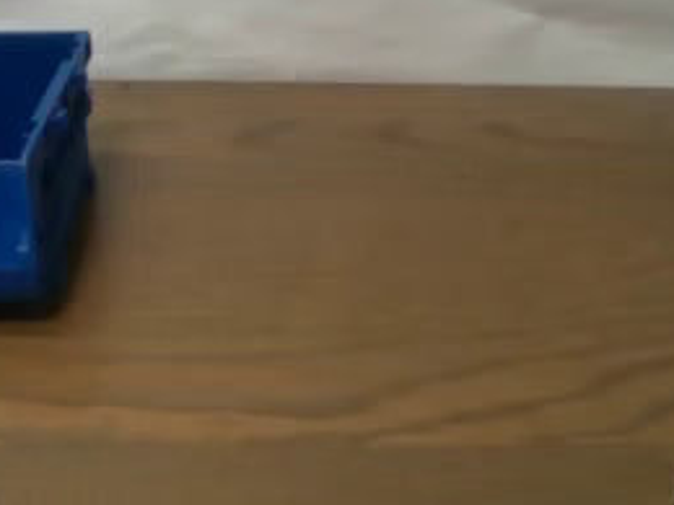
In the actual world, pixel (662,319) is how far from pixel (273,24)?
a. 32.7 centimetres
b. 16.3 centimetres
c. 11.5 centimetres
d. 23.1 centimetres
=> a
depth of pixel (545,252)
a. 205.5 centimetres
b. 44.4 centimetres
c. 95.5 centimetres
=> b
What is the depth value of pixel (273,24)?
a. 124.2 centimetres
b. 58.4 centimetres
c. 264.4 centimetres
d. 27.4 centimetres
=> b
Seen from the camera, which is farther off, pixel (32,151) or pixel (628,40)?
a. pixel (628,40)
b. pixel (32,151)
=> a
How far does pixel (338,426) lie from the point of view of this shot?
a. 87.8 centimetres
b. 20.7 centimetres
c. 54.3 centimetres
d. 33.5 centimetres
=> d
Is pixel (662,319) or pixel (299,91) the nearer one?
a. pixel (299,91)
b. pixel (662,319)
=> b
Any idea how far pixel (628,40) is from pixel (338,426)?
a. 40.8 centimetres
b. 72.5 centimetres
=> a
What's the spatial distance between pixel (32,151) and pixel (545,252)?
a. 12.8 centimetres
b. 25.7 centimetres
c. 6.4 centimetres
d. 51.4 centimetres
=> b
